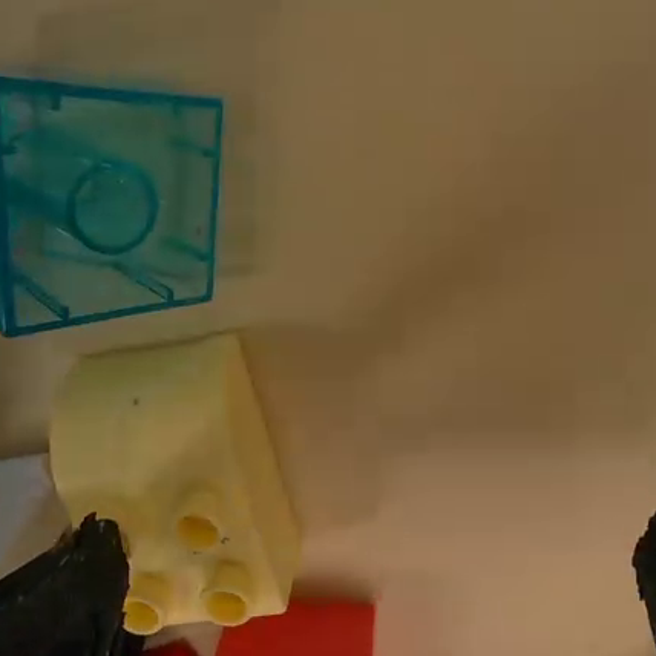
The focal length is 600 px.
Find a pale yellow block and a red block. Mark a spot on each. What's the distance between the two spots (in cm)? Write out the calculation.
Pale yellow block: at (172, 454), depth ≈ 10.5 cm
Red block: at (296, 650), depth ≈ 12.4 cm
Gap in the image plane ≈ 4.9 cm
Depth gap = 12.4 − 10.5 = 1.9 cm
Total distance = √(gap in the image plane² + depth gap²) = √(4.9² + 1.9²) = 5.3 cm
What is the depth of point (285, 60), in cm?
9.3
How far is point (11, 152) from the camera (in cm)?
7.4
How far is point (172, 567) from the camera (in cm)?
11.3
